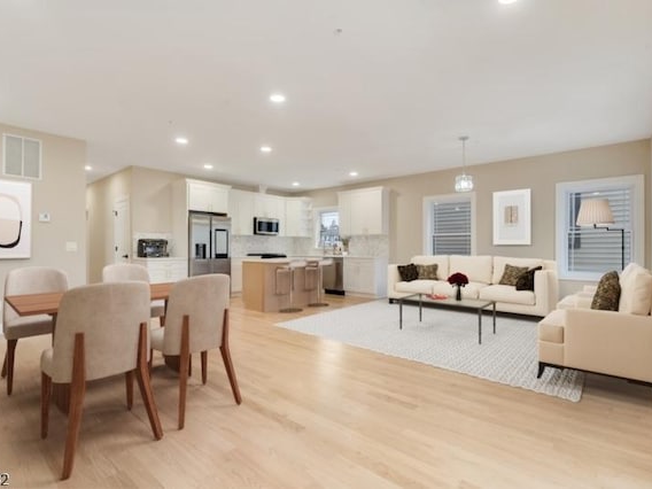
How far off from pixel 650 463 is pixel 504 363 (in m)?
1.46

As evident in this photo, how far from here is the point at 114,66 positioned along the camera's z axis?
284cm

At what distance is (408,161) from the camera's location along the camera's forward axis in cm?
623

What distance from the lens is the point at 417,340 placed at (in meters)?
4.04

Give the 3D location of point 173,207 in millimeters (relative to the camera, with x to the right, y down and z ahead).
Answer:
(-3108, -761, 6900)

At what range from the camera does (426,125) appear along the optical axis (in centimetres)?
438

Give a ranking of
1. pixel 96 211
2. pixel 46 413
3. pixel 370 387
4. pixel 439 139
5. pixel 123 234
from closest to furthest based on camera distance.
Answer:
pixel 46 413
pixel 370 387
pixel 439 139
pixel 123 234
pixel 96 211

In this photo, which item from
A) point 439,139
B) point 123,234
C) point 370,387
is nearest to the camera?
point 370,387

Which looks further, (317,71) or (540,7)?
(317,71)

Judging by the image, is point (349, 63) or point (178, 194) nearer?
point (349, 63)

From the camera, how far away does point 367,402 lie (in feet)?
8.14

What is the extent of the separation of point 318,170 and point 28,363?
5.29m

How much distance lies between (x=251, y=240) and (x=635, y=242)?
7.11m

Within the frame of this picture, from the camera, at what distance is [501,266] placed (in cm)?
588

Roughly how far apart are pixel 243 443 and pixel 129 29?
2.82 meters

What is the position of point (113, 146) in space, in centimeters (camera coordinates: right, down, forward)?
(-326, -150, 514)

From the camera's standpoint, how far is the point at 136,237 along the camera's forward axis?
6.34 metres

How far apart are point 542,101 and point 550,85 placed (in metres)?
0.39

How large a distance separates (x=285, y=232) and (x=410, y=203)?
3254 mm

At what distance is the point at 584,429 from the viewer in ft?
7.06

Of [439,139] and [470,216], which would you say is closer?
[439,139]

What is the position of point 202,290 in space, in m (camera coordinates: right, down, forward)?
(-0.81, 0.31, 2.23)

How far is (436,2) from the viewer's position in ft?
7.12
